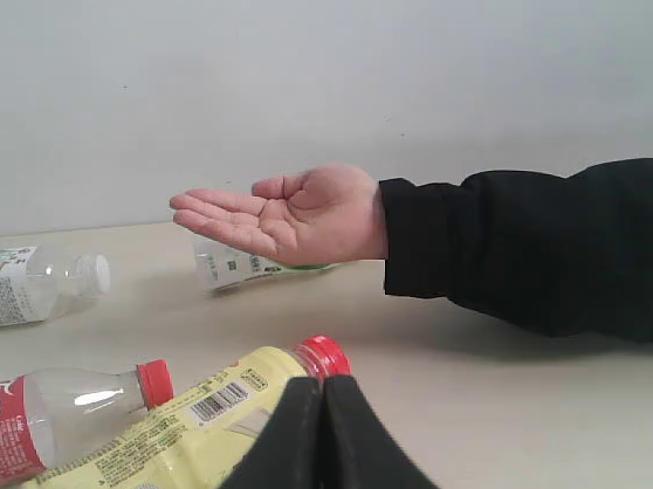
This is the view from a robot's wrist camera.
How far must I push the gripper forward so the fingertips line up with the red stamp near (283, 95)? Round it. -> This photo doesn't show any red stamp.
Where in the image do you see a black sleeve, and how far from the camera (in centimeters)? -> (538, 246), 35 centimeters
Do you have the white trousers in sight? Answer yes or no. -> no
